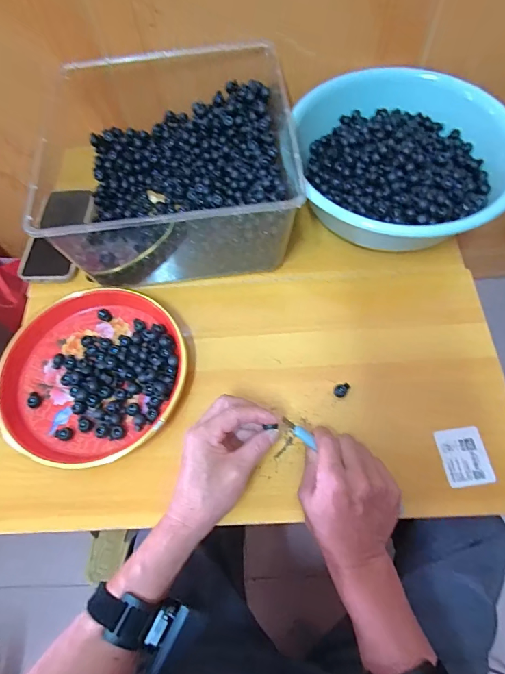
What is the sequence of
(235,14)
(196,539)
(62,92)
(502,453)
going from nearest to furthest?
(196,539) → (502,453) → (62,92) → (235,14)

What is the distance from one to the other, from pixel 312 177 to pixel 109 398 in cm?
38.5

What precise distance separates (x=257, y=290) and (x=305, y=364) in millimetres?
123

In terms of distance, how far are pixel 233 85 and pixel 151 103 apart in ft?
0.420

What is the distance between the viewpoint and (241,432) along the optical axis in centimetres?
42.9

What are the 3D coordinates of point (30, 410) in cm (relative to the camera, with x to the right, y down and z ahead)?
(-25.8, 8.6, 46.9)

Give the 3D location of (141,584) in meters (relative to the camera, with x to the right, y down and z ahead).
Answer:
(-0.095, 0.211, 0.344)

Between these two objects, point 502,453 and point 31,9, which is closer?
point 502,453

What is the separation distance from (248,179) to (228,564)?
1.687 ft

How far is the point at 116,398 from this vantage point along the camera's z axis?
1.537 ft

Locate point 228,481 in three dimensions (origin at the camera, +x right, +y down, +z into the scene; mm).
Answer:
(-23, 134, 375)

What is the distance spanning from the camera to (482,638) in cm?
47.2

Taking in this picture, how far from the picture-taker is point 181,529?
0.366m

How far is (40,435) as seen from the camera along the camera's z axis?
45.8 cm

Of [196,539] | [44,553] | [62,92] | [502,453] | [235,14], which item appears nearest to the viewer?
[196,539]

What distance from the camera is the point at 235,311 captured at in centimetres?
52.9

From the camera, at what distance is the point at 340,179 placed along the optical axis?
53.1 centimetres

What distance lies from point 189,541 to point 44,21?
61.4 cm

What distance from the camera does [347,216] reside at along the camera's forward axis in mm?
496

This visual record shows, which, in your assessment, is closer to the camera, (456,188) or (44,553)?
(456,188)

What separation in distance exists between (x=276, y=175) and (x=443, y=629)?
580mm

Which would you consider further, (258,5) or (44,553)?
(44,553)

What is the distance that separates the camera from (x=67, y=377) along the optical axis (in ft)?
1.563
